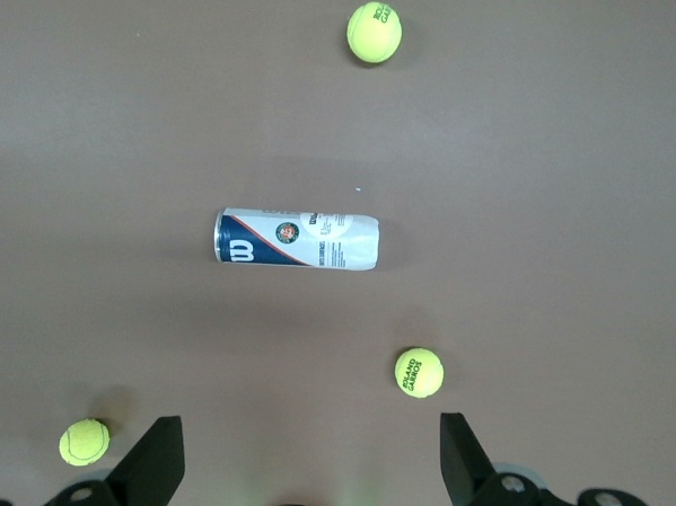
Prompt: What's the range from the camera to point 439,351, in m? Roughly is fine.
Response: 0.65 m

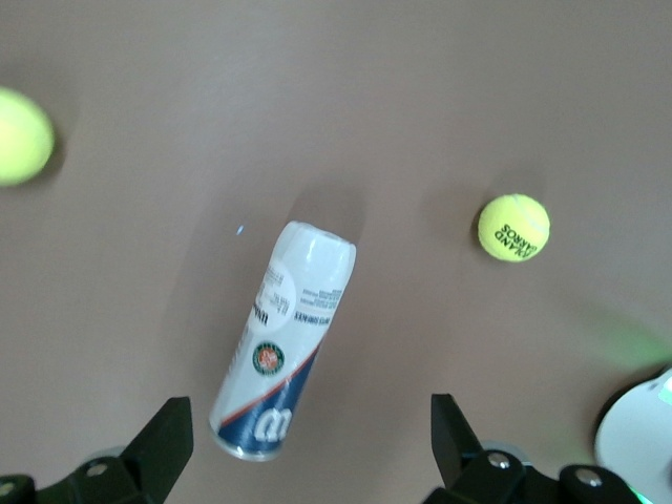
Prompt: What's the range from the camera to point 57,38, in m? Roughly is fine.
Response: 0.34 m

